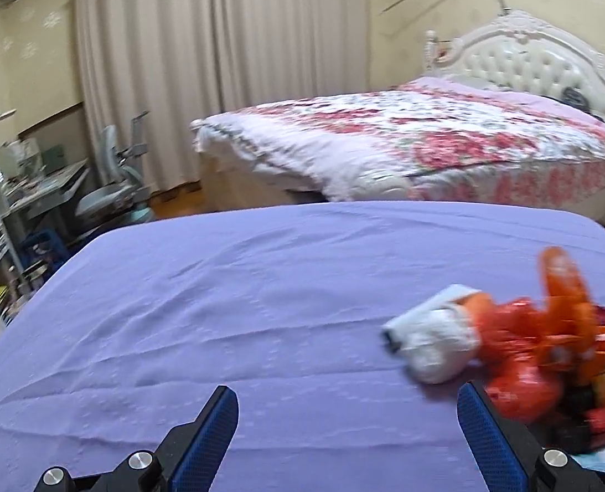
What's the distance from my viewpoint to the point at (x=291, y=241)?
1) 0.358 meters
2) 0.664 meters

1)

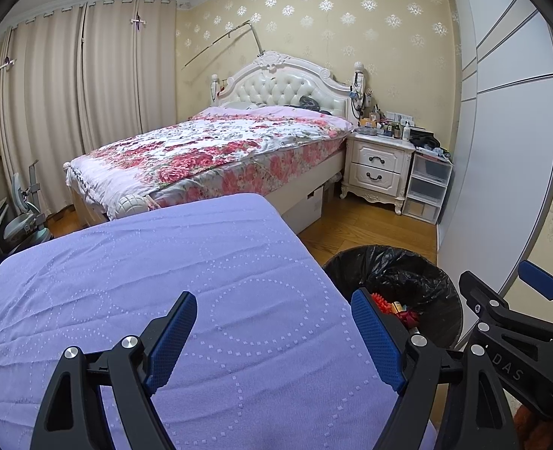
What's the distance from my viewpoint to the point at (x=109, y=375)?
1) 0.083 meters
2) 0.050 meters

2)

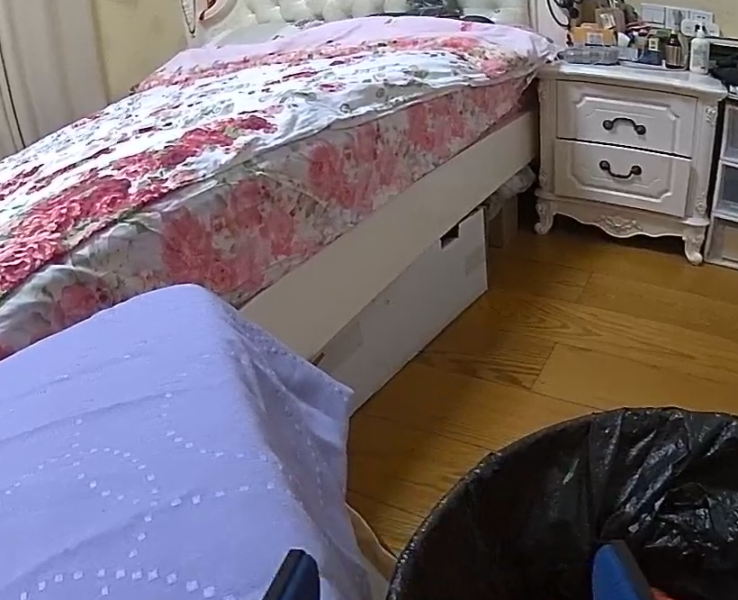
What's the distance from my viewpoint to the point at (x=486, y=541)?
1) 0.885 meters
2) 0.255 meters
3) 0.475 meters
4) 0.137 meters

2)

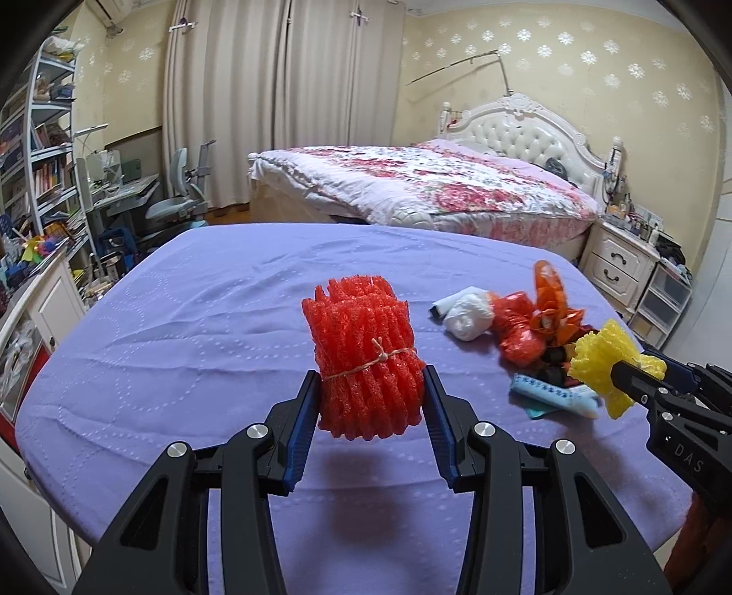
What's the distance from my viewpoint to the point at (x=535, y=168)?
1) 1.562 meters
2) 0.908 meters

1)

